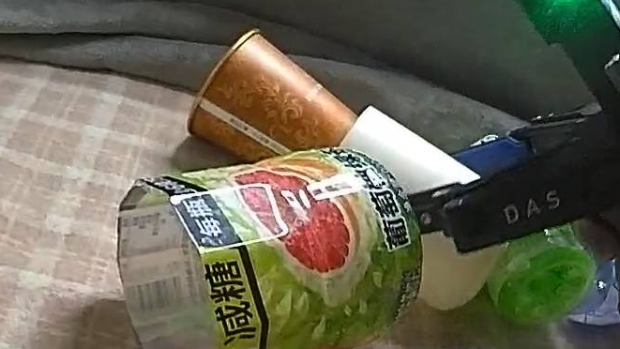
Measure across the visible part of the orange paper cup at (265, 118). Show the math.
True size ≈ 5.9 cm
Edges: (235, 154), (305, 71)
Size in the image = sqrt((305 - 235)^2 + (154 - 71)^2) = 109 px
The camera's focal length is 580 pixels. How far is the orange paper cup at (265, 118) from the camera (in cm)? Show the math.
Depth = focal length * true size / size in the image = 580 * 5.9 / 109 = 31.4 cm
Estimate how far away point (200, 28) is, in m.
0.37
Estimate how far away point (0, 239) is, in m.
0.24
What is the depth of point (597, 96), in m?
0.17
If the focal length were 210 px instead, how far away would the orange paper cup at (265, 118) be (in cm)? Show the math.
Depth = focal length * true size / size in the image = 210 * 5.9 / 109 = 11.4 cm
